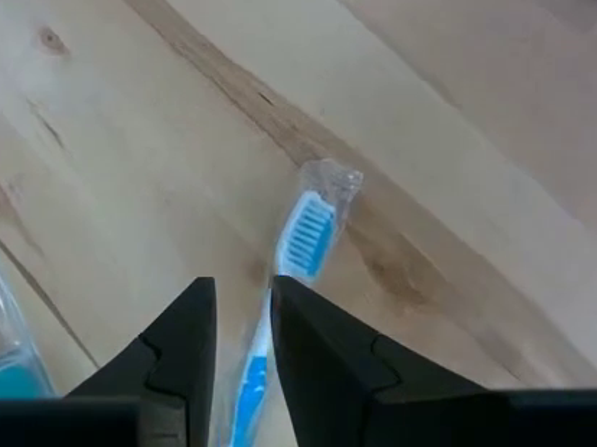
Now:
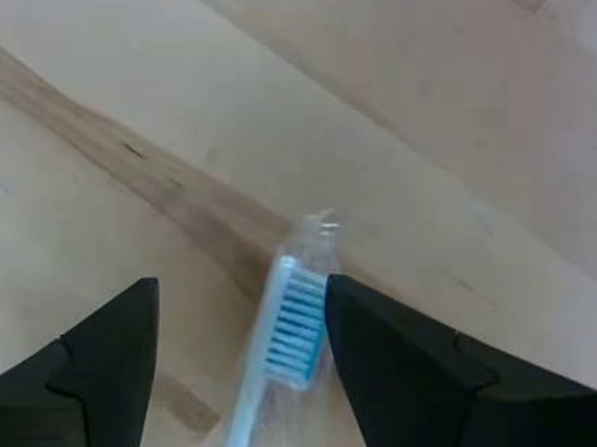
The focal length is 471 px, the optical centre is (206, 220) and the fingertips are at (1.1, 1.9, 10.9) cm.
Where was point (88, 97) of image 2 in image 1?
[238, 56]
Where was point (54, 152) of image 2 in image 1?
[206, 93]
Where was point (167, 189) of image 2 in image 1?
[286, 130]
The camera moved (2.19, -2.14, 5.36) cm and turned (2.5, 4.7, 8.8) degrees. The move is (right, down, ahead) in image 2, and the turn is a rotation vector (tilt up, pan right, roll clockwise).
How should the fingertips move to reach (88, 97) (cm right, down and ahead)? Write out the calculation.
Same point in image 1: (238, 56)
Lens distortion: small
Corrected for the turn = (238, 56) rotated by (-2.5, -4.7, -8.8) degrees = (176, 79)
Shift in x = 176 - 88 = 88 px
Pixels from centre = 176 - 206 = -30 px
Depth = (focal length * move right - pixels from centre * move ahead) / shift = (471 * 2.19 - (-30) * 5.36) / 88 = (1031.49 - (-160.8)) / 88 = 1192.29 / 88 = 13.5 cm
Right of the camera = (x - centre x) * depth / focal length = (88 - 206) * 13.5 / 471 = -3.4 cm
Down from the camera = (y - centre y) * depth / focal length = (97 - 220) * 13.5 / 471 = -3.5 cm
From the fingertips = (right, down, depth) - fingertips = (-3.4, -3.5, 13.5) - (1.1, 1.9, 10.9) = (-4.5, -5.4, 2.6) cm
Is that point where the fingertips would close? no
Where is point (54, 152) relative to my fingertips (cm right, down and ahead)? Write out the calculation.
Same point in image 1: (206, 93)
Lens distortion: small
Corrected for the turn = (206, 93) rotated by (-2.5, -4.7, -8.8) degrees = (150, 119)
Shift in x = 150 - 54 = 96 px
Pixels from centre = 150 - 206 = -56 px
Depth = (focal length * move right - pixels from centre * move ahead) / shift = (471 * 2.19 - (-56) * 5.36) / 96 = (1031.49 - (-300.16)) / 96 = 1331.65 / 96 = 13.9 cm
Right of the camera = (x - centre x) * depth / focal length = (54 - 206) * 13.9 / 471 = -4.5 cm
Down from the camera = (y - centre y) * depth / focal length = (152 - 220) * 13.9 / 471 = -2.0 cm
From the fingertips = (right, down, depth) - fingertips = (-4.5, -2.0, 13.9) - (1.1, 1.9, 10.9) = (-5.6, -3.9, 3.0) cm
Is that point where the fingertips would close? no
